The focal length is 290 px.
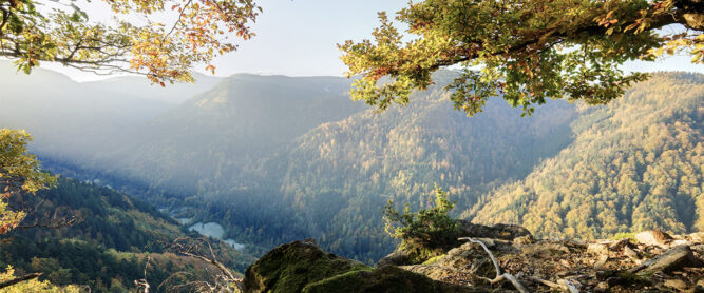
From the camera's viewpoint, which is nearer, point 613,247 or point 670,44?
point 670,44

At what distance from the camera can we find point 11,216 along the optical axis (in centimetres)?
968

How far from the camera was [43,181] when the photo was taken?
884 cm

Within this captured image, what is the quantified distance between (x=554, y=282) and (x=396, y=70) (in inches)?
216

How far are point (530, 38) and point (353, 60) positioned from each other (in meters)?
4.06

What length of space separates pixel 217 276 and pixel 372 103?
562 cm

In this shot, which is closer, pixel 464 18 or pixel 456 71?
pixel 464 18

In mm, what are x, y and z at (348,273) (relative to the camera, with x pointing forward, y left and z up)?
(3666, 40, -1618)

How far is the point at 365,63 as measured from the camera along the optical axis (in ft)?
23.8

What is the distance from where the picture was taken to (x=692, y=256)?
4.80 meters

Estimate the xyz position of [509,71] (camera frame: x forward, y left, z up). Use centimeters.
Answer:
(679, -371, 178)

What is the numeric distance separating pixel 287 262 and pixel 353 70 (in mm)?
4981

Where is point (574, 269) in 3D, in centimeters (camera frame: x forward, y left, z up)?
(613, -474, -262)

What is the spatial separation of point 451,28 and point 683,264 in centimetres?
577

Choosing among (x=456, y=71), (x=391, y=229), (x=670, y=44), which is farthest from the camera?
(x=391, y=229)

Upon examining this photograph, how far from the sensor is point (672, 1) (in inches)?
191

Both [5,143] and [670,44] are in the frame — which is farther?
[5,143]

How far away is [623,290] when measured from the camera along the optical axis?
13.9 ft

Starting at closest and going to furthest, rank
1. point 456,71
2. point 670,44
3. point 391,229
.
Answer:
point 670,44 → point 456,71 → point 391,229

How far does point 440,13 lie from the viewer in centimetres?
640

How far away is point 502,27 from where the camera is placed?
6.00 meters

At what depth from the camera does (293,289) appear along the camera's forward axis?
413cm

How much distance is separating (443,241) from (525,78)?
33.9ft
